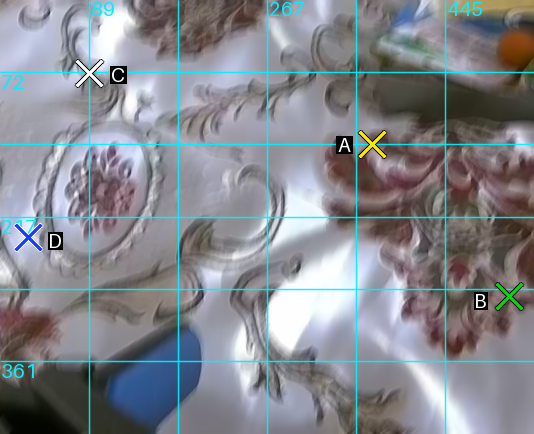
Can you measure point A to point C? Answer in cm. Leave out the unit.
21.0
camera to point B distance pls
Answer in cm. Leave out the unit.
26.7
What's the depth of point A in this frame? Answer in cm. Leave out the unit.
33.6
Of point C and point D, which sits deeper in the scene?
point C
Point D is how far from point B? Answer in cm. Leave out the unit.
23.7
